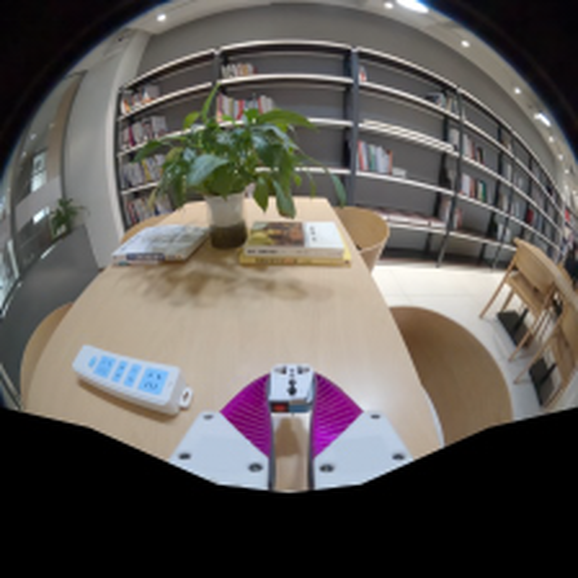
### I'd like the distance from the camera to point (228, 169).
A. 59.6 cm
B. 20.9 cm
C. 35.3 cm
C

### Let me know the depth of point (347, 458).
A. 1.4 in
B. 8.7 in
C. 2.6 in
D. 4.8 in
C

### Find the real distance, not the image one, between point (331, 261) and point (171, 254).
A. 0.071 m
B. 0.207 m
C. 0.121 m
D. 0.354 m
D

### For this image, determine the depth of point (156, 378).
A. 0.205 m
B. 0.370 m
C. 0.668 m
A

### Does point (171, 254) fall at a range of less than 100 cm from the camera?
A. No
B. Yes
B

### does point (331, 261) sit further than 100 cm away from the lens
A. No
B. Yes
A

